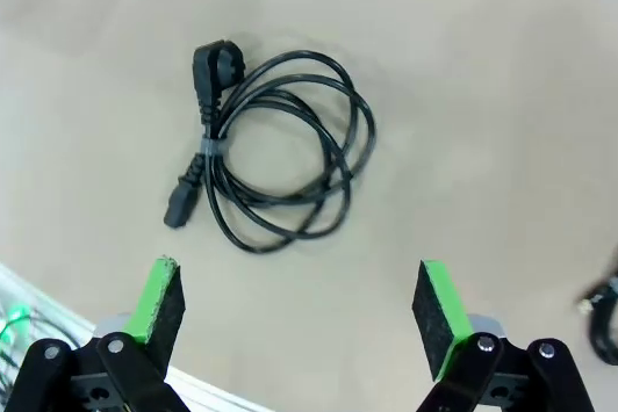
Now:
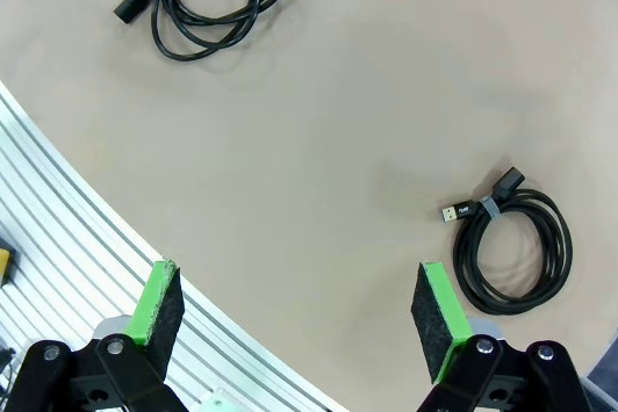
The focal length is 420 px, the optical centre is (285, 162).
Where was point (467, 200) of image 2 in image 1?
[598, 285]
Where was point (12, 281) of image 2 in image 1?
out of view
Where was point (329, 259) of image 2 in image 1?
hidden
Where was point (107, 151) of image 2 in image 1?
[224, 358]
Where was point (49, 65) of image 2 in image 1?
[112, 284]
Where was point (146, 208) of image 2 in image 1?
[289, 396]
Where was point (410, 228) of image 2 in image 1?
[550, 330]
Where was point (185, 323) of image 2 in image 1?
out of view
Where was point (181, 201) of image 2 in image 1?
[324, 382]
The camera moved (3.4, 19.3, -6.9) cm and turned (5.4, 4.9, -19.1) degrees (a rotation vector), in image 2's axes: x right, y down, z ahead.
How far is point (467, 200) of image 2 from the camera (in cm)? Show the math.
Match in image 1: (598, 285)
Lens distortion: too large to triangulate
Depth ≈ 38.0 cm
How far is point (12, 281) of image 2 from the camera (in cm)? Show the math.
Match in image 1: out of view, so can't triangulate
Depth ≈ 56.3 cm
